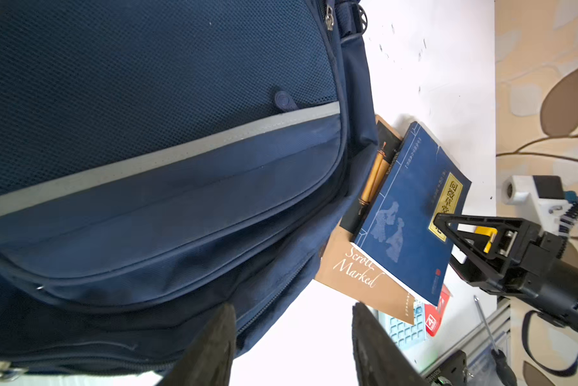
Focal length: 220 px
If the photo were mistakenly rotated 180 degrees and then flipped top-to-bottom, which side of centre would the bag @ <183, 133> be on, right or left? Right
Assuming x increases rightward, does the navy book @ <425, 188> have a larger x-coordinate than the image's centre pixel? Yes
